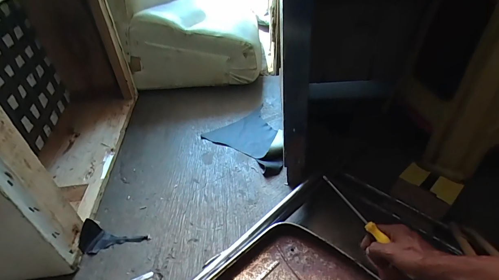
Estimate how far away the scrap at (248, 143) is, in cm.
88.8
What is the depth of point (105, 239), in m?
0.629
